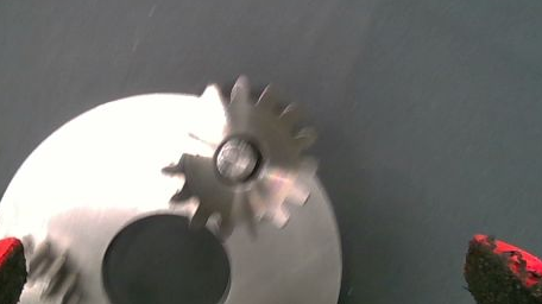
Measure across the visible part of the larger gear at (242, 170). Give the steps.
Real span ≈ 4.2 cm
Edges: (216, 224), (277, 101)
Span in pixels = √((277 − 216)² + (224 − 101)²) = 137 px
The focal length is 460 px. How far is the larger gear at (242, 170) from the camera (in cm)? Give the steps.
Depth = focal length × real span / span in pixels = 460 × 4.2 / 137 = 14.1 cm
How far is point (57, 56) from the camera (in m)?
0.169
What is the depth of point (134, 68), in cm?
17.2
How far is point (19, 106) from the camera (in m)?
0.170
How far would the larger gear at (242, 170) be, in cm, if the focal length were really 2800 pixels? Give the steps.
Depth = focal length × real span / span in pixels = 2800 × 4.2 / 137 = 85.8 cm
